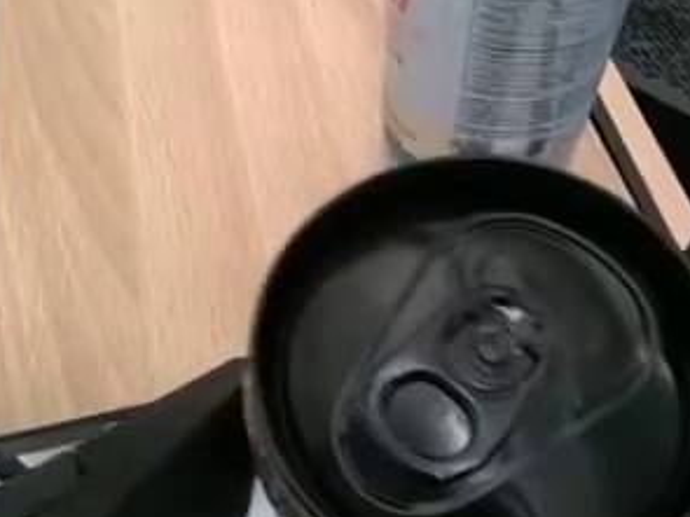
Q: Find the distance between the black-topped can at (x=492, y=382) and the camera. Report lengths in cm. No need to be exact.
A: Around 9 cm.
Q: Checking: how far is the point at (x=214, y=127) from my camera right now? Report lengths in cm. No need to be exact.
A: 25 cm or so.
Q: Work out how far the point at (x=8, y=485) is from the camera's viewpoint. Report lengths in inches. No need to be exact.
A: About 3 in from the camera.
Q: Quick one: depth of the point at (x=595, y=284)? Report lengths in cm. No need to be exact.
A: Roughly 9 cm.
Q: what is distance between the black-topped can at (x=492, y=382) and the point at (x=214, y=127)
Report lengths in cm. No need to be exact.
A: Estimated: 19 cm.
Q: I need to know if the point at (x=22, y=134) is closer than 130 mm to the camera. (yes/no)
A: No
